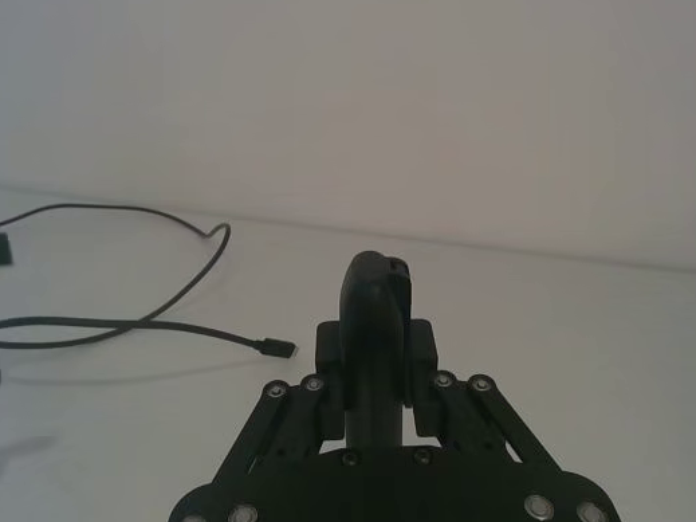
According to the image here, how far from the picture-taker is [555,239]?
626 mm

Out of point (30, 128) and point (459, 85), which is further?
point (30, 128)

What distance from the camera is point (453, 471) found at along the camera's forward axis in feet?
0.363

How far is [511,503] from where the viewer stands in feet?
0.336

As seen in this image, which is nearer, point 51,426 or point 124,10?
point 51,426

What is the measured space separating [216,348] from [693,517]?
0.389m

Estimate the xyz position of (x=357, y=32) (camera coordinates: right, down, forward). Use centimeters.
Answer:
(1.0, -23.7, 53.7)

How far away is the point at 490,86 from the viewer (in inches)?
21.36

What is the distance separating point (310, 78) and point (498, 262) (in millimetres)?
298

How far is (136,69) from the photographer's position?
0.601 meters

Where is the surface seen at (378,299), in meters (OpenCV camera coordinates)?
(0.009, 0.011, 0.152)

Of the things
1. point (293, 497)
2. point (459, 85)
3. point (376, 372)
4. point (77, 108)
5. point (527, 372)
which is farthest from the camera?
point (77, 108)

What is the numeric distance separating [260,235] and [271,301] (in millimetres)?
128

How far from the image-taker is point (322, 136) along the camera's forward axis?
1.991ft

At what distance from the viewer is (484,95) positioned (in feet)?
1.803

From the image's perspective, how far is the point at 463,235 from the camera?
642mm

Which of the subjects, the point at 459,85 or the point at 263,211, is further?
the point at 263,211

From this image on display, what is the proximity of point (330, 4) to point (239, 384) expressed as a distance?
38.1 cm

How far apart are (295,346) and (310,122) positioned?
0.264 meters

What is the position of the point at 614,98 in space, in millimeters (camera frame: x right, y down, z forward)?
(275, -167, 530)

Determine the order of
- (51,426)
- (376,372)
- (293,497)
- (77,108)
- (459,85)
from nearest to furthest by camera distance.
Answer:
(293,497)
(376,372)
(51,426)
(459,85)
(77,108)

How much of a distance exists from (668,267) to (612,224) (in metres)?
0.091

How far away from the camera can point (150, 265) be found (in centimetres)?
58.1
